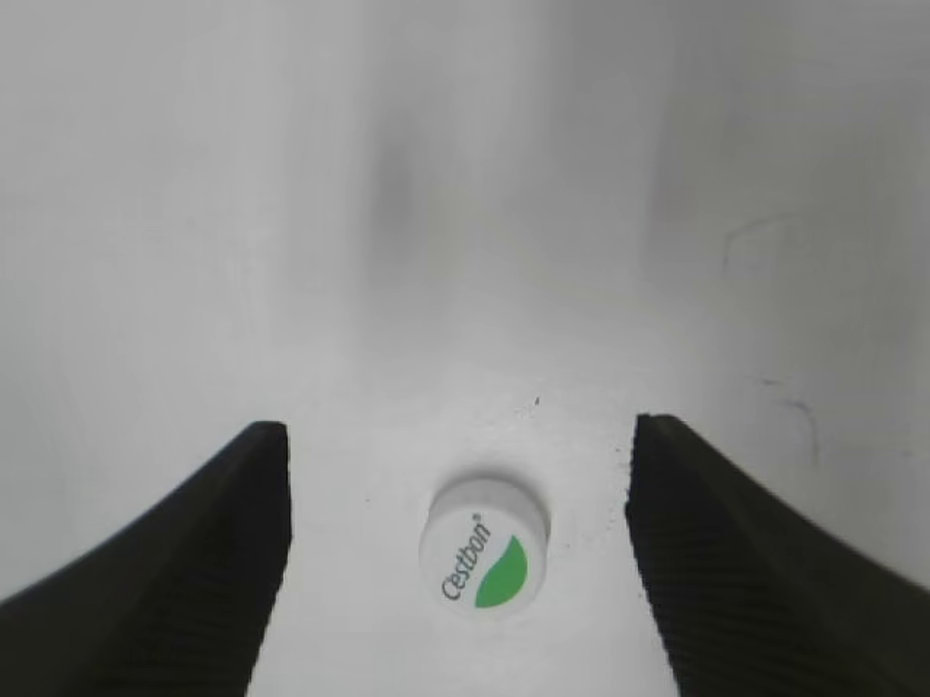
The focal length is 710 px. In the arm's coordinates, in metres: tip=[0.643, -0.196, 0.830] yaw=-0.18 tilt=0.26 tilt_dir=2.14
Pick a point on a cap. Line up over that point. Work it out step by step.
Cap: pixel (484, 564)
Where the gripper would land: (496, 373)
Gap right in the image ≈ -0.002 m
Gap up in the image ≈ -0.046 m
Image right, in the arm's axes = (cos(yaw), sin(yaw)) = (cos(-0.18), sin(-0.18)) = (0.984, -0.179)
Image up, in the arm's axes = (-sin(yaw), cos(yaw)) = (0.179, 0.984)
Move = gap right × image right + gap up × image up = -0.002 × (0.984, -0.179) + (-0.046) × (0.179, 0.984) = (-0.010, -0.045) m
Target = tip + move = (0.643, -0.196) + (-0.010, -0.045) = (0.633, -0.241) m
Length of the move = √((-0.010)² + (-0.045)²) = 0.046 m
Lined up before moving (within 0.02 m)? 0.046 ≥ 0.02, so no
